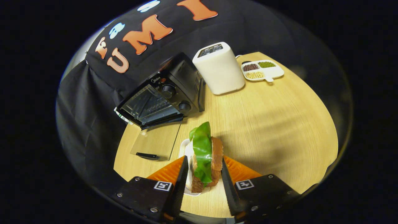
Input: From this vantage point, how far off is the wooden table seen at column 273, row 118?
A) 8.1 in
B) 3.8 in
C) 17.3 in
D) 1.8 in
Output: A
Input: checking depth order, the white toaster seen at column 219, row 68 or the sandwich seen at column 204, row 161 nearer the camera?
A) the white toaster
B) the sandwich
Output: B
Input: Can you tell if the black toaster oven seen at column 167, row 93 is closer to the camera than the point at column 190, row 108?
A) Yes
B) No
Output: A
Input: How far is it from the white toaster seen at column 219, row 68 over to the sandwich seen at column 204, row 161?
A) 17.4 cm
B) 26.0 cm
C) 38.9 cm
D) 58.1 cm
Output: B
